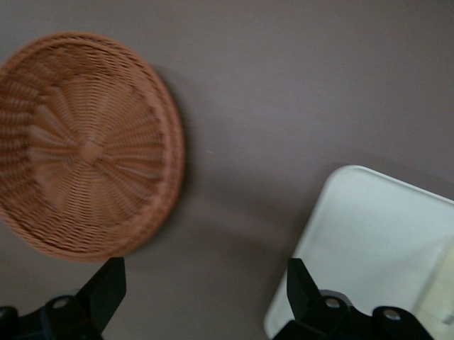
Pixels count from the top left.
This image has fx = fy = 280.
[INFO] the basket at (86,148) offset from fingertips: 7.6 inches to the left, 1.9 inches up and 9.6 inches forward
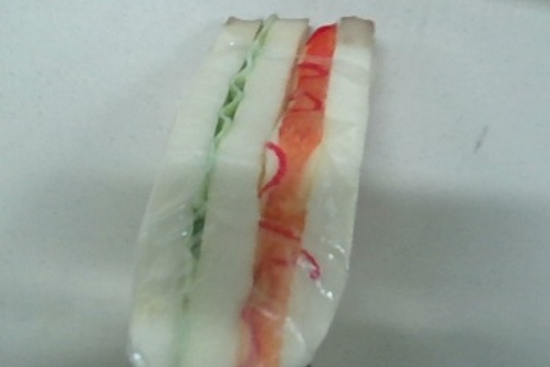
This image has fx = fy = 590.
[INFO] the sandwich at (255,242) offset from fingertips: 0.2 inches to the right, 1.5 inches up and 1.1 inches back
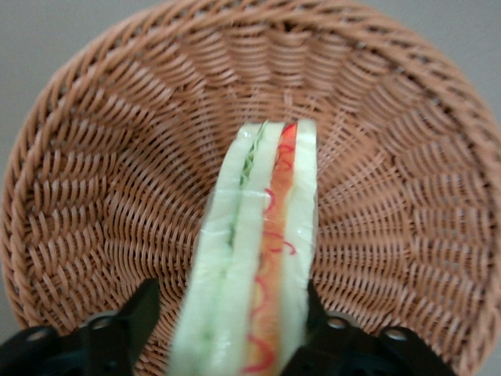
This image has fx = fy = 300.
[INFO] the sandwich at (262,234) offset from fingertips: 0.7 inches to the right, 1.4 inches up and 0.5 inches back
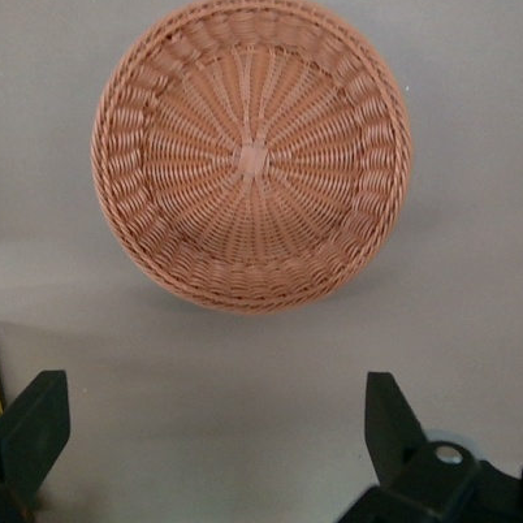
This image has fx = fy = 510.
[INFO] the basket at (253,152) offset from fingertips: 0.3 inches to the right, 2.3 inches up and 14.1 inches forward
